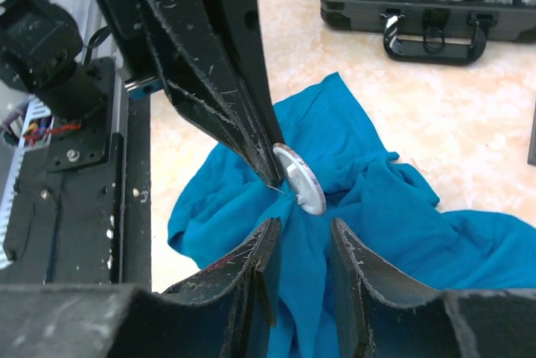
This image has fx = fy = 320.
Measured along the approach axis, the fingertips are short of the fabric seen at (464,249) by 0.068 m.
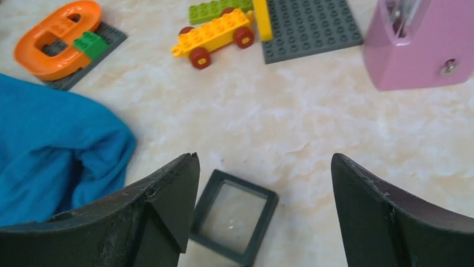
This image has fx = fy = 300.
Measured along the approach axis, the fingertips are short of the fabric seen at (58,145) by 0.090 m.
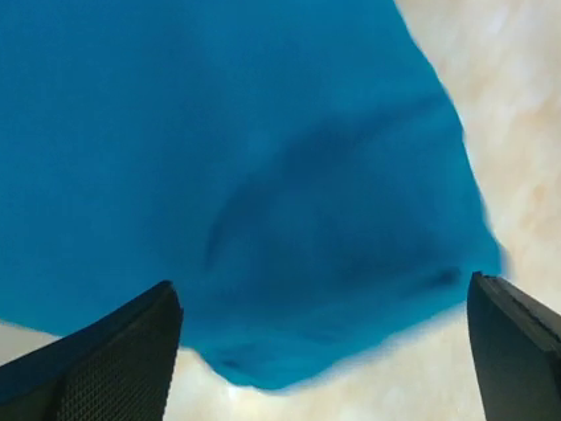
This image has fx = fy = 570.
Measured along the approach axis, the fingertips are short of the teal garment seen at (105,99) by 0.125 m.
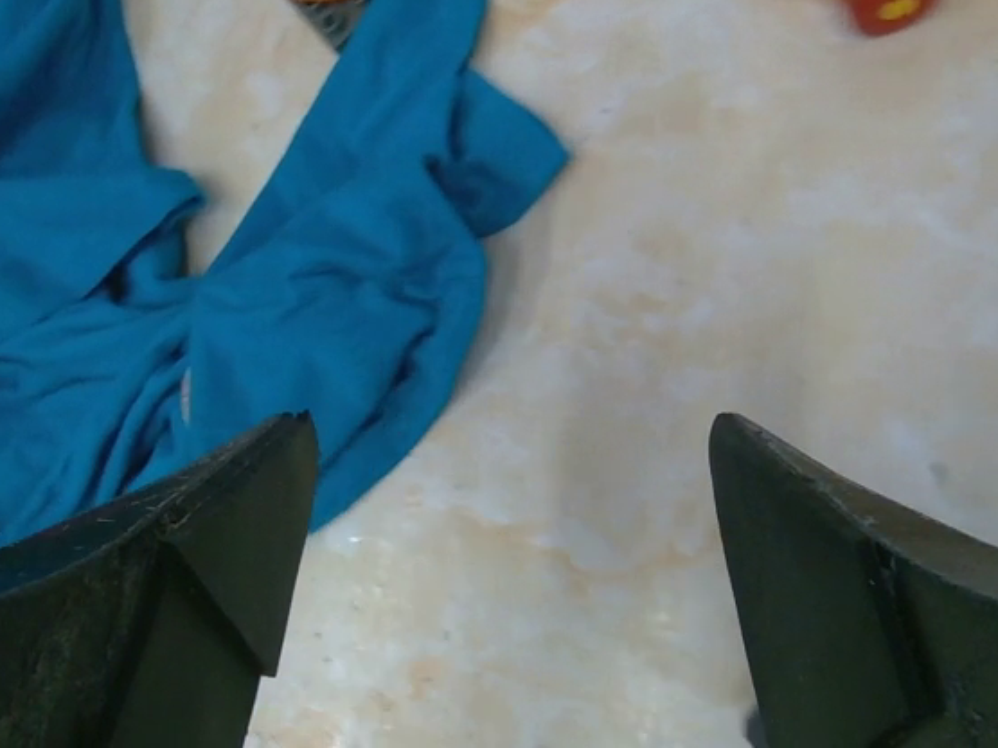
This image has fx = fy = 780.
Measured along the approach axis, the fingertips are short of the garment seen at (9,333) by 0.113 m.
